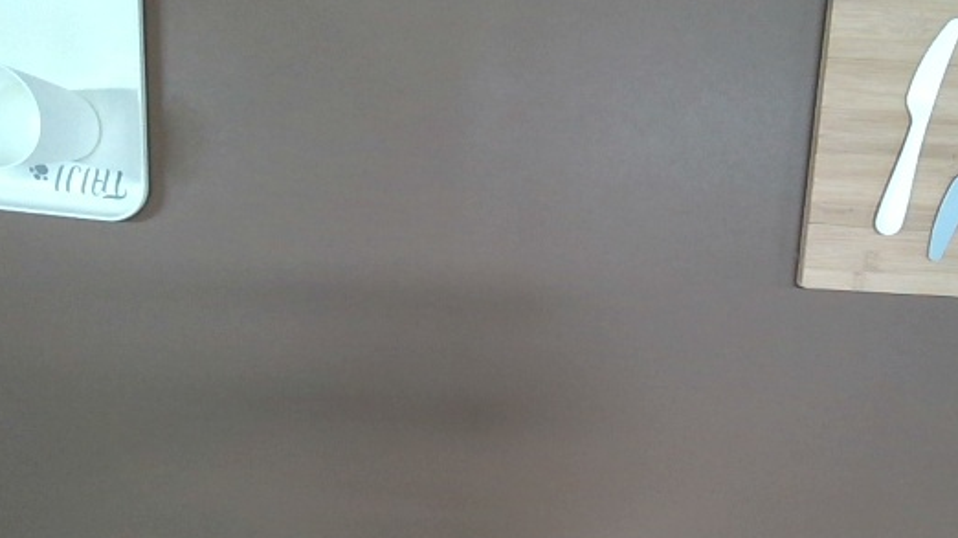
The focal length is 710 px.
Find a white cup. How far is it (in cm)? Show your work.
Location: (43, 123)
Opposite edges: (46, 81), (46, 162)
Apparent size = 162 - 81 = 81 px
True size ≈ 6.0 cm
Depth = focal length * true size / apparent size = 710 * 6.0 / 81 = 52.6 cm
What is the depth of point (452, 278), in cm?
62.1
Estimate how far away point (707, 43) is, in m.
0.577
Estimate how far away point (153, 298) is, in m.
0.629
